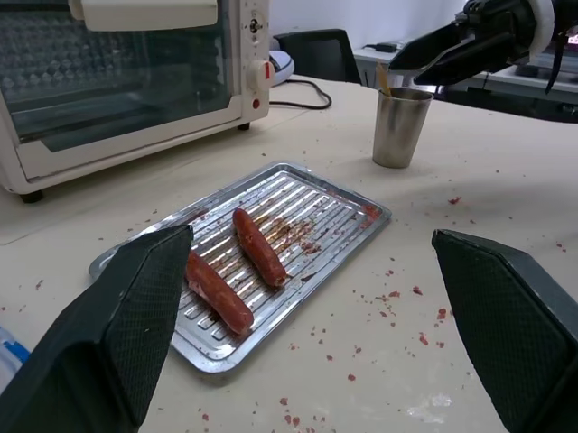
the cup located at (399, 126) real-world length: 99 mm.
the cup located at (399, 126) width estimate: 52 mm.
camera range to the cup located at (399, 126): 405 mm.
